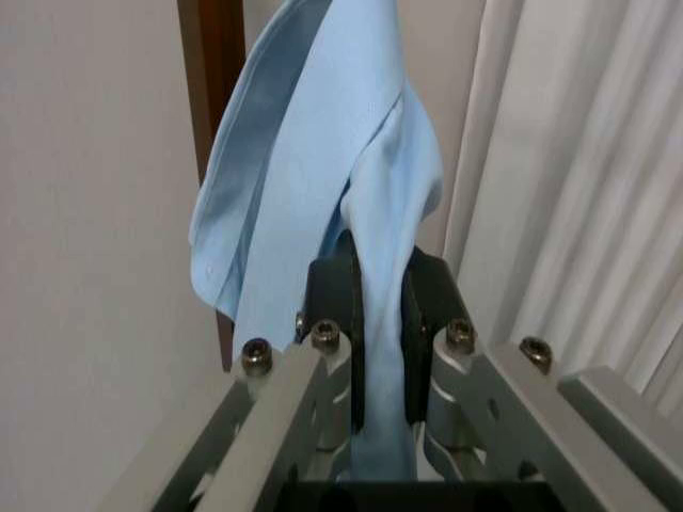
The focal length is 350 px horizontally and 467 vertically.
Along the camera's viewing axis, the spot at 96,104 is 30.3 cm out.
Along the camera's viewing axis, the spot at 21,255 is 31.0 cm out.
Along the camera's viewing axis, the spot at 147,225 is 35.7 cm out.
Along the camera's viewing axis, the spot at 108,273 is 35.4 cm out.
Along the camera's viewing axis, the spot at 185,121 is 34.6 cm out.
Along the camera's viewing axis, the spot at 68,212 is 31.7 cm out.
